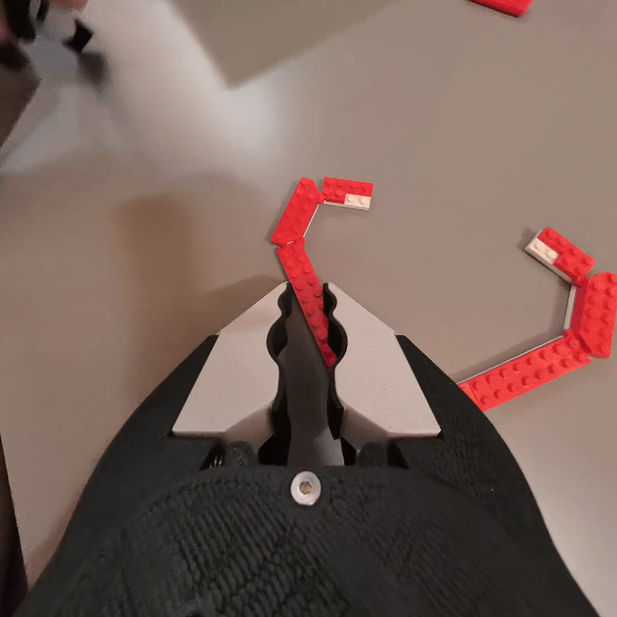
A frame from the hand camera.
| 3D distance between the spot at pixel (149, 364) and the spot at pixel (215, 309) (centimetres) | 5.0 |
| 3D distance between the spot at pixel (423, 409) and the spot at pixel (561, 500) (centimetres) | 13.0 |
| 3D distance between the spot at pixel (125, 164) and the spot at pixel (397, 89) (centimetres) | 20.7 |
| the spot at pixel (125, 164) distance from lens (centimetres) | 18.8 |
